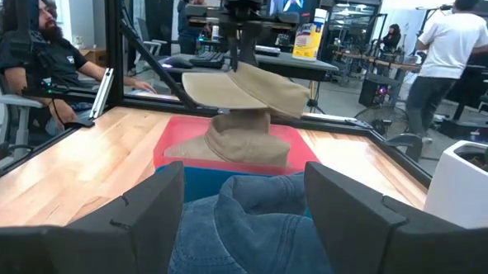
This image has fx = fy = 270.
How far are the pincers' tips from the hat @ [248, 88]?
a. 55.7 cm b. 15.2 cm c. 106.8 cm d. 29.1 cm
d
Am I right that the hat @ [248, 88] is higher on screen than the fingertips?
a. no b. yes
b
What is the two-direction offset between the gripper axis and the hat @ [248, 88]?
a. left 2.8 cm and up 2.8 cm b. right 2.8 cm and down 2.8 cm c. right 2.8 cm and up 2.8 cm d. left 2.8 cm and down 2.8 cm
b
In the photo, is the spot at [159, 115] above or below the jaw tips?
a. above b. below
a
